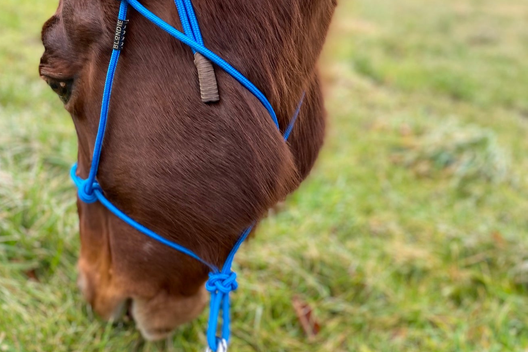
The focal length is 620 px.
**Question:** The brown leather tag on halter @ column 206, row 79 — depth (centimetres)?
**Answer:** 56.2

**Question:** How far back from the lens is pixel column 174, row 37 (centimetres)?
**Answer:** 57.3

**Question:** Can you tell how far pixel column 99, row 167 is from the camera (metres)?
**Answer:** 0.652

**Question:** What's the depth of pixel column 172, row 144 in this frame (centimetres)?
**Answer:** 58.5

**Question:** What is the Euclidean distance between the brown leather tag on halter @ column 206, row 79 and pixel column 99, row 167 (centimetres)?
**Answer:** 17.0

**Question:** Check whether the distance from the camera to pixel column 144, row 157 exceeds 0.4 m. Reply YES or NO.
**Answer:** YES

